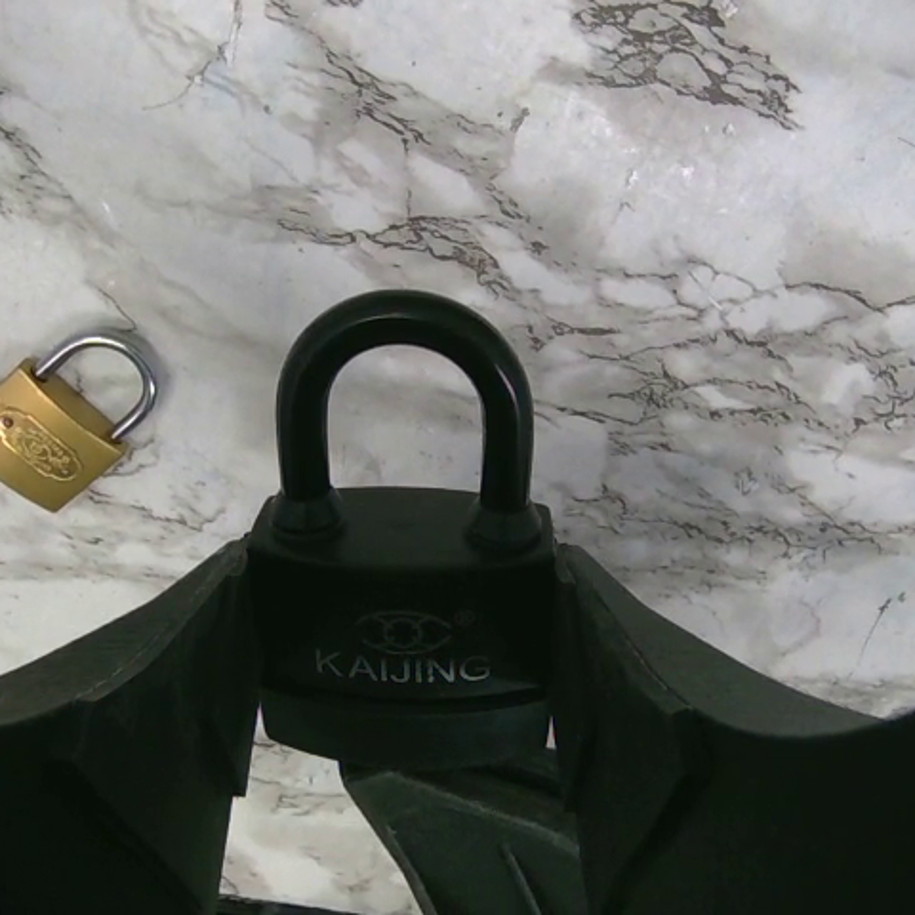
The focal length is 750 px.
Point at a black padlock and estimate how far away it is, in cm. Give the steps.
Position in the image: (403, 601)
Edge pixels: (252, 530), (551, 530)
Size in the image = 551 − 252 = 299 px
Real size ≈ 5.3 cm
Distance = focal length × real size ÷ size in the image = 750 × 5.3 ÷ 299 = 13.3 cm
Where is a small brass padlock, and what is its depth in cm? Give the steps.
Position in the image: (35, 433)
Edge pixels: (19, 365), (112, 463)
Size in the image = √((112 − 19)² + (463 − 365)²) = 135 px
Real size ≈ 3.6 cm
Distance = focal length × real size ÷ size in the image = 750 × 3.6 ÷ 135 = 20.0 cm
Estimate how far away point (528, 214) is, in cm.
20.9
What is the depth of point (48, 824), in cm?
6.2
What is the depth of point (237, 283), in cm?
20.8
